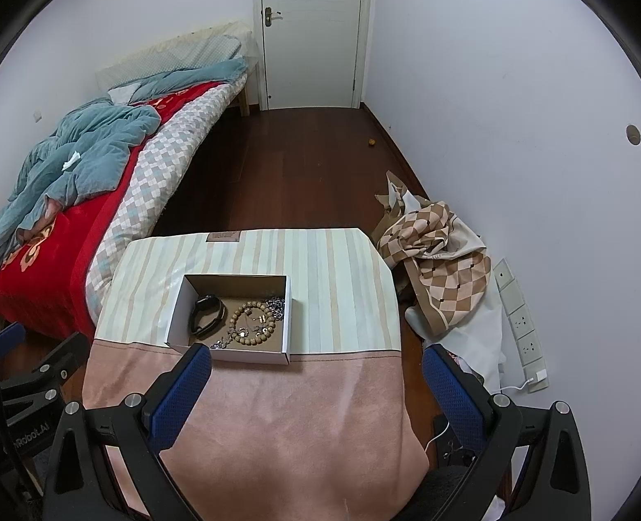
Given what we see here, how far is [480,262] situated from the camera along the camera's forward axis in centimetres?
68.7

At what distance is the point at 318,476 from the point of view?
258 mm

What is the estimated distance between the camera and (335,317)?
16.19 inches

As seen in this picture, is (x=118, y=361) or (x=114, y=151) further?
(x=114, y=151)

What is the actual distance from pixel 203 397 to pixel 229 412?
4.8 cm

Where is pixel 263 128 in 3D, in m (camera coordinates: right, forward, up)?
(-0.441, 1.771, 1.040)

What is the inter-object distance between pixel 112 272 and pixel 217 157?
1.299 m

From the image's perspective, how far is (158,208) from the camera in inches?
24.26

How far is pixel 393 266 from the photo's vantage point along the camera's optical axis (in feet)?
2.537

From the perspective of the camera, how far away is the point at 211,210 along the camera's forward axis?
3.940ft

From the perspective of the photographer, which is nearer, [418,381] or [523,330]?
[523,330]

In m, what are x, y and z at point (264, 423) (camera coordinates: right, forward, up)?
(-0.081, 0.304, -0.234)

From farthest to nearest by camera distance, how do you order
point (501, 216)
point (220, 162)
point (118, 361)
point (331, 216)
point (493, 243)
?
point (220, 162), point (331, 216), point (493, 243), point (501, 216), point (118, 361)

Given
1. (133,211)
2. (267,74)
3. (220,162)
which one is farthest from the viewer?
(267,74)

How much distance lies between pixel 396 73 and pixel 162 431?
72.12 inches

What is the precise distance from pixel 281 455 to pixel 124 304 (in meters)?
0.413

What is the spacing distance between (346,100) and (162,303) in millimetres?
2342

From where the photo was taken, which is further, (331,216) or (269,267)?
(331,216)

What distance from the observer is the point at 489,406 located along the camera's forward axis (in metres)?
0.059

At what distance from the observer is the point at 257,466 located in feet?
0.860

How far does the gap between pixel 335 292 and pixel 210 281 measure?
8.38 inches

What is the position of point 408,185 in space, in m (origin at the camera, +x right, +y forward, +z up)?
(0.508, 1.368, 0.437)

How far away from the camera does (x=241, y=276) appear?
37.4cm
